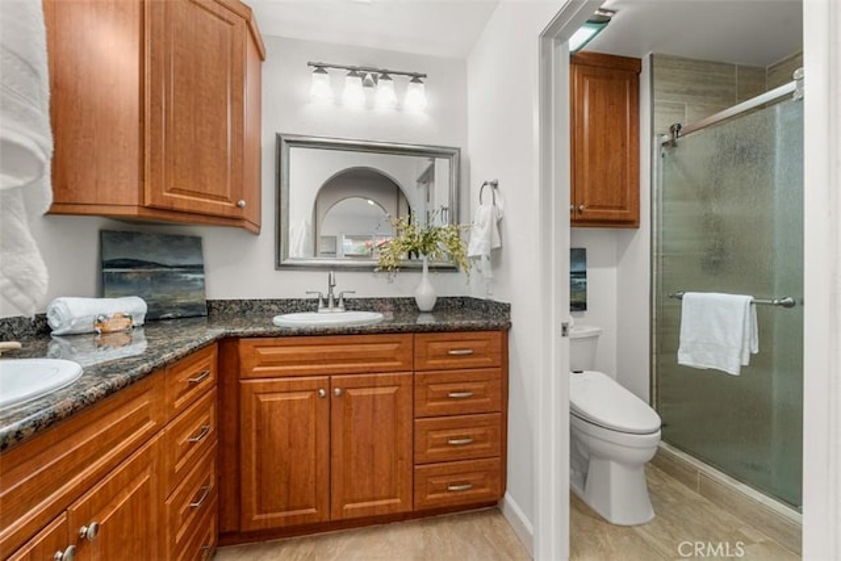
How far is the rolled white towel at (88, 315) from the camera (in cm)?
137.9
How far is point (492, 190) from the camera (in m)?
1.899
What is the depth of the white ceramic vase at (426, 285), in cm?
211.9
